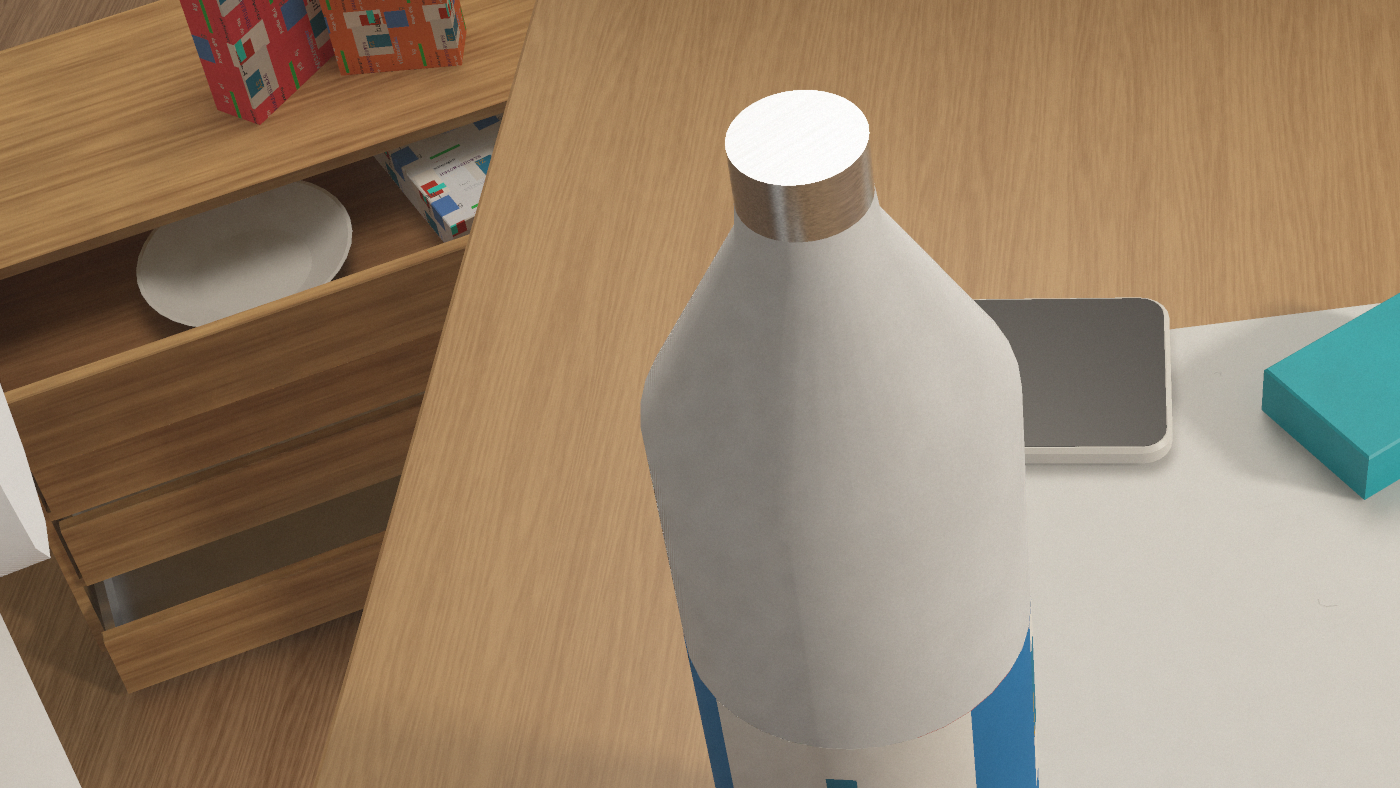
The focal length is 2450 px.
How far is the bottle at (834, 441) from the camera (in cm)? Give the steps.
Real size ≈ 8.5 cm
Endpoints: (645, 450), (1023, 434)
Size in pixels = √((1023 - 645)² + (450 - 434)²) = 378 px
Distance = focal length · real size / size in pixels = 2450 · 8.5 / 378 = 55.1 cm
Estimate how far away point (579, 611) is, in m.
0.83
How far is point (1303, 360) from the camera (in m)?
0.84
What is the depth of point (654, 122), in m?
1.00
